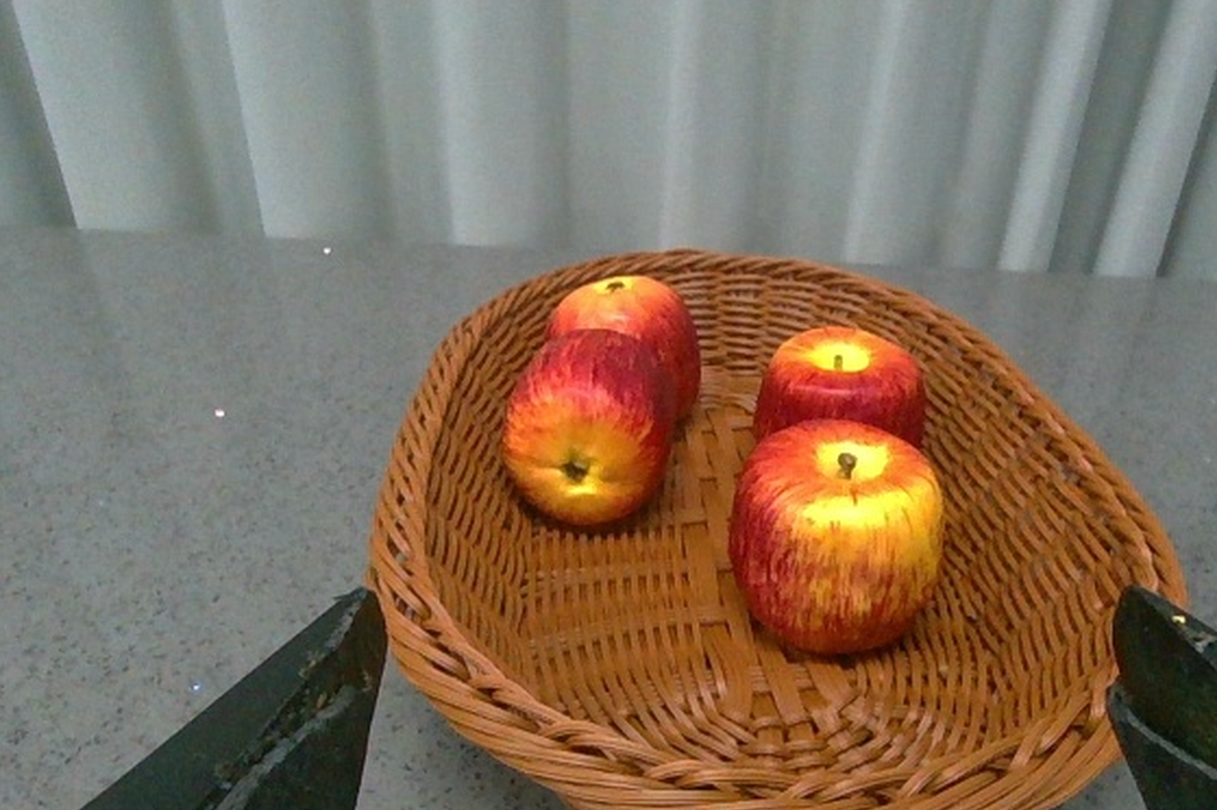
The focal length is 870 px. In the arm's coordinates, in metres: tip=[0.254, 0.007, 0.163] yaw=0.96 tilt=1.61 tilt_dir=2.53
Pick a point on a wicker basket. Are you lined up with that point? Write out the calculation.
Wicker basket: at (615, 737)
Going straight down, the gripper lands: below the picture
Error right in the picture ≈ -0.016 m
Error up in the picture ≈ 0.052 m
Picture right, in the arm's axes = (cos(yaw), sin(yaw)) = (cos(0.96), sin(0.96)) = (0.574, 0.819)
Picture up, in the arm's axes = (-sin(yaw), cos(yaw)) = (-0.819, 0.574)
Move = error right · picture right + error up · picture up = -0.016 · (0.574, 0.819) + 0.052 · (-0.819, 0.574) = (-0.052, 0.017) m
Target = tip + move = (0.254, 0.007) + (-0.052, 0.017) = (0.202, 0.024) m
Distance to move = √((-0.052)² + 0.017²) = 0.055 m
Lined up (within 0.02 m)? 0.055 ≥ 0.02, so no
